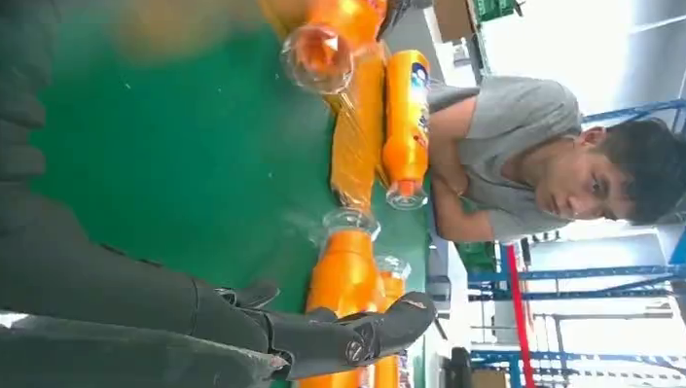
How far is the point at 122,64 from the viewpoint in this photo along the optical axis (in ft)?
0.808

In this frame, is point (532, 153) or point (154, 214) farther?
point (532, 153)

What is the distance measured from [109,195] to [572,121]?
0.862m

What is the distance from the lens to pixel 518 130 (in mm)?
869

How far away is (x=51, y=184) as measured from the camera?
19.8 cm

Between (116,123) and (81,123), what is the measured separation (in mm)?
23

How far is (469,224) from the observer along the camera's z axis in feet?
3.357

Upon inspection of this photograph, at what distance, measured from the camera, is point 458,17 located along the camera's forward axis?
1523mm

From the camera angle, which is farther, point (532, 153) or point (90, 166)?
point (532, 153)

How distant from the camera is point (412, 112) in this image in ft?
2.199

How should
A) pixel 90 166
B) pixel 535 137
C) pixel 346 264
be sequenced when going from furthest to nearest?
pixel 535 137, pixel 346 264, pixel 90 166

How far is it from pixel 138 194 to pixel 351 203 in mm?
318

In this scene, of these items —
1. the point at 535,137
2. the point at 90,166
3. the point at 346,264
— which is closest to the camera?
the point at 90,166

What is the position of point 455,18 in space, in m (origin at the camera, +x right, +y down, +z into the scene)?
(0.406, -0.632, 1.527)

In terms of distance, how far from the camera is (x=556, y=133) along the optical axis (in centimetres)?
84.7

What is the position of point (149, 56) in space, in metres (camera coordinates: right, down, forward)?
(-0.126, -0.089, 0.268)

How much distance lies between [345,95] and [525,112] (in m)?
0.466

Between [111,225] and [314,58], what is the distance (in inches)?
10.90

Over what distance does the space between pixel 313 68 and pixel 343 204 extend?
17.0 centimetres

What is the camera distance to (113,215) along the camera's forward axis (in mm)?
227

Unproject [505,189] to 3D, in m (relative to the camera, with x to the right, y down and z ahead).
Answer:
(0.358, -0.011, 0.937)

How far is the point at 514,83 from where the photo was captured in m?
0.894

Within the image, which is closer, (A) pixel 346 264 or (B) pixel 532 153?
(A) pixel 346 264
